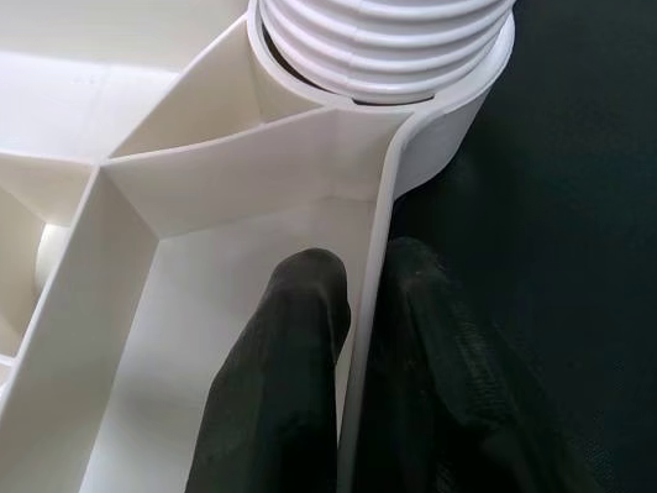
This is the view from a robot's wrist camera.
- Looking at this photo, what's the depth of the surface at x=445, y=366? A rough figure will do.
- Somewhere near 6 cm.
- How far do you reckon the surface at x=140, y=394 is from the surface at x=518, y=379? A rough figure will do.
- 10 cm or so.
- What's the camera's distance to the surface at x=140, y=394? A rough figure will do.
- Looks like 13 cm.
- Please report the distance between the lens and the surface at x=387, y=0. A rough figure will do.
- It's 8 cm away.
